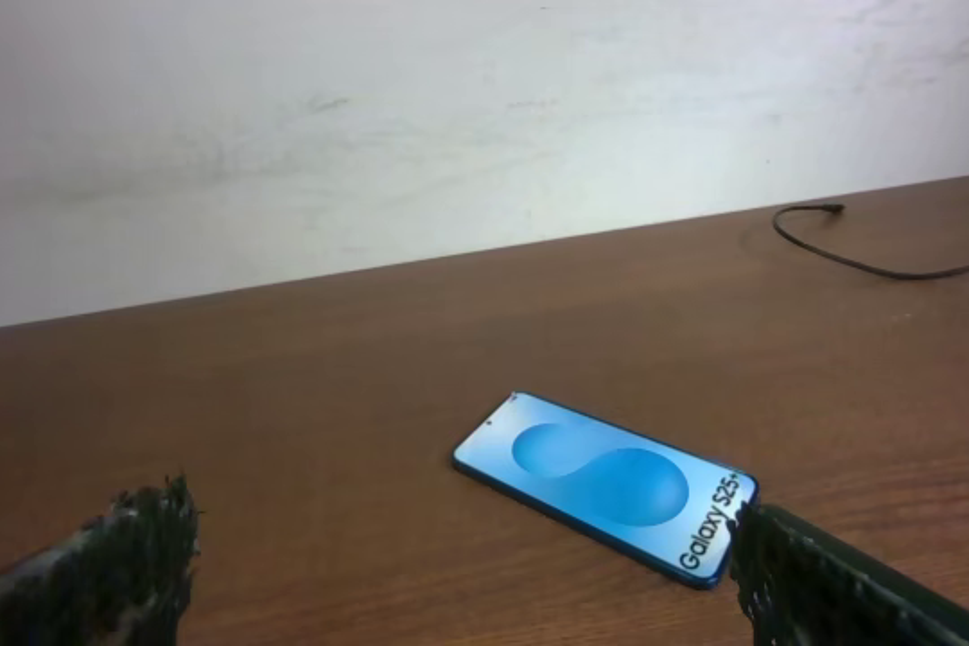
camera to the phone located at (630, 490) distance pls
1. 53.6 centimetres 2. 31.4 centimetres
2
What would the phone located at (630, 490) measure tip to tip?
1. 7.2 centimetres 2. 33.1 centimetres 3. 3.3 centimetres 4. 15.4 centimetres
4
